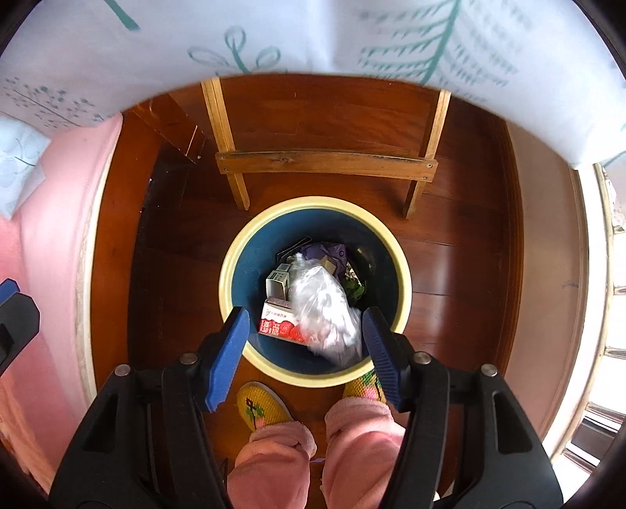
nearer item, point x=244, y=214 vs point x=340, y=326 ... point x=340, y=326
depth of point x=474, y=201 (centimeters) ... 53.5
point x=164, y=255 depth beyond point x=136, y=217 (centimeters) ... 16.4
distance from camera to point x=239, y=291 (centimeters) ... 32.5
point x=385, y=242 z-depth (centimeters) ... 30.1
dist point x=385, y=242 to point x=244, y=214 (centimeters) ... 38.3
